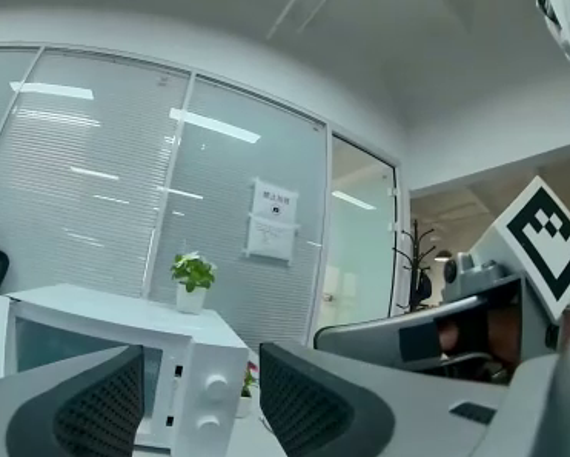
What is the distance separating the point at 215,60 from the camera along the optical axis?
1503 millimetres

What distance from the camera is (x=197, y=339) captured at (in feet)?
1.151

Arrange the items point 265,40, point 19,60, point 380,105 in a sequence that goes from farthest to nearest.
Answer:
point 380,105
point 265,40
point 19,60

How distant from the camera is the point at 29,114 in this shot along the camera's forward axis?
75.3 centimetres

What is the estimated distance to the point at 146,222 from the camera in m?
1.126

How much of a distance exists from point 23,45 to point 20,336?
6.725 feet

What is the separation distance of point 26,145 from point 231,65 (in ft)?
5.123

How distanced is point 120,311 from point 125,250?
0.852 m

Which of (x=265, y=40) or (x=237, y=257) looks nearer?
(x=237, y=257)

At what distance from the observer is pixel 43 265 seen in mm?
775

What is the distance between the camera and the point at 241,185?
147.5 centimetres

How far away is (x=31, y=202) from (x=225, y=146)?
4.098ft

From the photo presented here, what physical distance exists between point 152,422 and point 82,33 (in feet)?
7.407

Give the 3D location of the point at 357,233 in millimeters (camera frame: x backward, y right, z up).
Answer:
(-2068, 619, -38)

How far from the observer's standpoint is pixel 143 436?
290 mm

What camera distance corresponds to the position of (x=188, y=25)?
4.642ft

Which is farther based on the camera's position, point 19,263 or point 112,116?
point 112,116

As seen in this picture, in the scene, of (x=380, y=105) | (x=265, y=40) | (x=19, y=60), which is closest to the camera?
(x=19, y=60)

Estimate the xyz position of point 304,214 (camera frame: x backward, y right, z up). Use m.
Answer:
(-1.728, 0.145, 0.099)

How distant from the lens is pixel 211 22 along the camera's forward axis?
1.530 meters

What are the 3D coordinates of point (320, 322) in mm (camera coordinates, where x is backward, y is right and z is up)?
(-1744, 289, -698)

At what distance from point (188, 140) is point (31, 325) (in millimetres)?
1316
